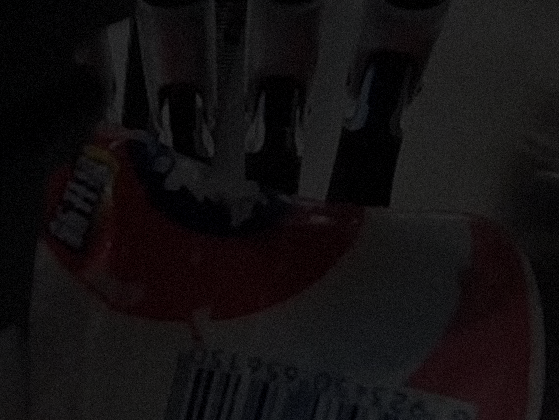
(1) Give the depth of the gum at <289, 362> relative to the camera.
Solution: 3.9 inches
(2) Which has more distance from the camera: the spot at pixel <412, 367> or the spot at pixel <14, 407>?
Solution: The spot at pixel <412, 367>
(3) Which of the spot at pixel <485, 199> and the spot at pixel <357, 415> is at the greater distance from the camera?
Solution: The spot at pixel <485, 199>
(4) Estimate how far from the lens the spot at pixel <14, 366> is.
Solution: 2.6 inches
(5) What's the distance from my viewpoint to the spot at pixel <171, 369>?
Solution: 3.8 inches
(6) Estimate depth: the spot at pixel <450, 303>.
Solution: 4.2 inches
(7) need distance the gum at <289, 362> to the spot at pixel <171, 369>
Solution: 0.8 inches
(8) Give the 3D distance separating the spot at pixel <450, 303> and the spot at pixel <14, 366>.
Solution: 2.9 inches
